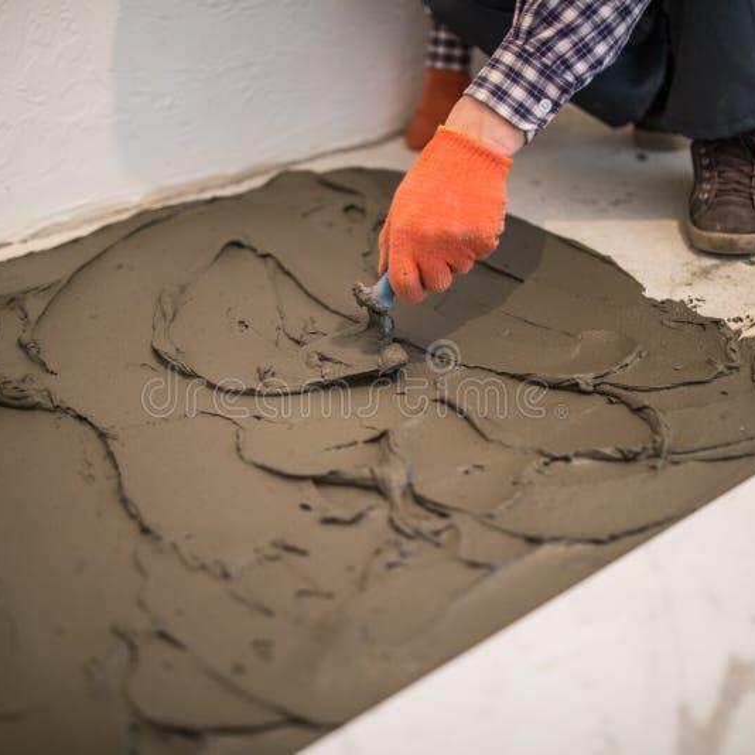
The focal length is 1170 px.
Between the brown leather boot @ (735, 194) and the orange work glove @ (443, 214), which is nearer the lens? the orange work glove
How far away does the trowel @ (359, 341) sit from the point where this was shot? roughly 42.8 inches
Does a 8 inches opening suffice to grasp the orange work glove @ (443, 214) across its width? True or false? true
